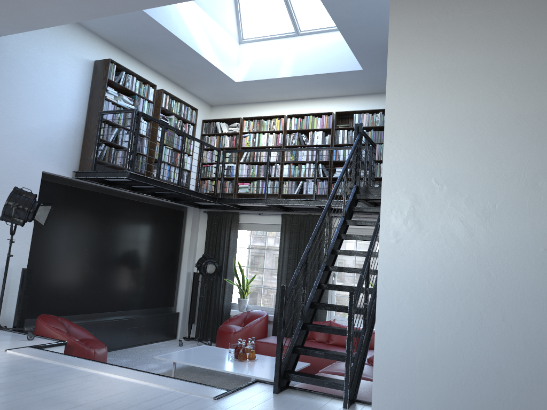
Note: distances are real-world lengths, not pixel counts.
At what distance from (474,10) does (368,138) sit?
11.3 ft

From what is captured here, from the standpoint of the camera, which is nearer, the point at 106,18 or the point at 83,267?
the point at 106,18

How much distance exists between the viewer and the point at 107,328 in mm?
7063

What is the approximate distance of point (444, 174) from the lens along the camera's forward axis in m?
3.02

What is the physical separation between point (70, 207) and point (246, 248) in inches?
132

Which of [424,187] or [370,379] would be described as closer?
[424,187]

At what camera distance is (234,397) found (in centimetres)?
349

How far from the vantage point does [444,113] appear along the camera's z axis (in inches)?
121

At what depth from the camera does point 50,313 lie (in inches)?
246

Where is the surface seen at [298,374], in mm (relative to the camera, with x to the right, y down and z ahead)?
(203, 1509, 3787)

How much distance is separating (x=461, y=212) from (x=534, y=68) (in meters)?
0.99

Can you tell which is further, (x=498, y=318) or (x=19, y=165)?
(x=19, y=165)

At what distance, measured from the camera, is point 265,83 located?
808 cm

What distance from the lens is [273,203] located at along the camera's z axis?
758 cm

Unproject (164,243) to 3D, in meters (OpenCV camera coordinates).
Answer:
(-1.94, 1.01, 8.40)

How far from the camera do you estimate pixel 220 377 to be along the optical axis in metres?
6.12

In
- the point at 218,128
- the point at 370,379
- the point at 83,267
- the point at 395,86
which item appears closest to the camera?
the point at 395,86

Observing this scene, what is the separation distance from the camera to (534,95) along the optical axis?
2880 mm

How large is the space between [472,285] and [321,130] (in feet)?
18.5

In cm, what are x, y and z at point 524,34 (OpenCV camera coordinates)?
(157, -95, 297)

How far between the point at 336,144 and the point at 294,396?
5.04 metres

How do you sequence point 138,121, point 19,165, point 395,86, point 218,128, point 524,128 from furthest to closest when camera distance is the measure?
1. point 218,128
2. point 138,121
3. point 19,165
4. point 395,86
5. point 524,128

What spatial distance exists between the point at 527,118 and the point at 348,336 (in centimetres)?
193
